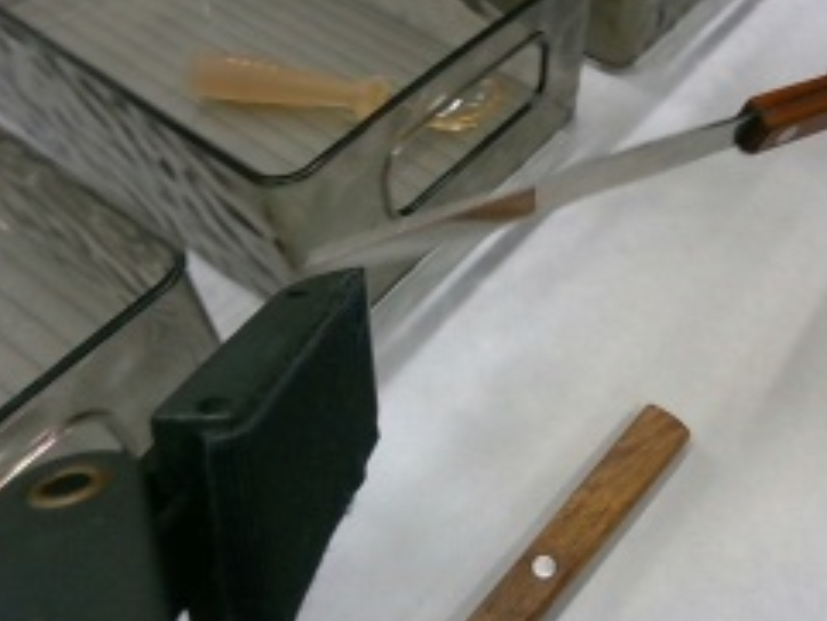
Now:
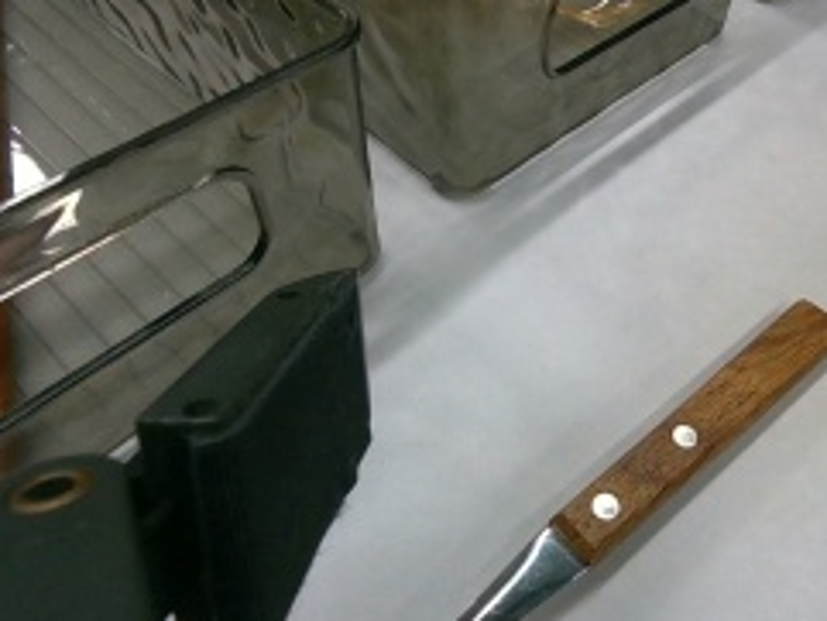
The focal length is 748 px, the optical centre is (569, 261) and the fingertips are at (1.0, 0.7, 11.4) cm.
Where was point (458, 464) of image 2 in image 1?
[342, 620]
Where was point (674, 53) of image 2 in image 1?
[529, 148]
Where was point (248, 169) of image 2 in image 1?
[102, 410]
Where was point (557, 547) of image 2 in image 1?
out of view
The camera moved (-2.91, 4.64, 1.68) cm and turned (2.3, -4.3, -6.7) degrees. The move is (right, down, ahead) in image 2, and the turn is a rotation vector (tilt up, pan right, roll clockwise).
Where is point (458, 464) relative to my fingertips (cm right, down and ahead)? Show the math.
Same point in image 1: (342, 620)
Lens distortion: small
Corrected for the turn = (342, 620) rotated by (-2.3, 4.3, 6.7) degrees = (357, 623)
Shift in y = 623 - 464 = 159 px
Pixels from centre = 623 - 261 = 362 px
Depth = (focal length * move down - pixels from centre * move ahead) / shift = (748 * 4.64 - 362 * 1.68) / 159 = (3470.72 - 608.16) / 159 = 2862.56 / 159 = 18.0 cm
Right of the camera = (x - centre x) * depth / focal length = (458 - 569) * 18.0 / 748 = -2.7 cm
Down from the camera = (y - centre y) * depth / focal length = (464 - 261) * 18.0 / 748 = 4.9 cm
From the fingertips = (right, down, depth) - fingertips = (-2.7, 4.9, 18.0) - (1.0, 0.7, 11.4) = (-3.7, 4.2, 6.6) cm
Between the fingers? no
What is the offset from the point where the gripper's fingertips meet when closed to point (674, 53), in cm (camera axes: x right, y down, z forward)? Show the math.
Same point in image 1: (529, 148)
Lens distortion: small
Corrected for the turn = (529, 148) rotated by (-2.3, 4.3, 6.7) degrees = (597, 178)
Shift in y = 178 - 53 = 125 px
Pixels from centre = 178 - 261 = -83 px
Depth = (focal length * move down - pixels from centre * move ahead) / shift = (748 * 4.64 - (-83) * 1.68) / 125 = (3470.72 - (-139.44)) / 125 = 3610.16 / 125 = 28.9 cm
Right of the camera = (x - centre x) * depth / focal length = (674 - 569) * 28.9 / 748 = 4.1 cm
Down from the camera = (y - centre y) * depth / focal length = (53 - 261) * 28.9 / 748 = -8.0 cm
From the fingertips = (right, down, depth) - fingertips = (4.1, -8.0, 28.9) - (1.0, 0.7, 11.4) = (3.1, -8.7, 17.5) cm
Between the fingers? no
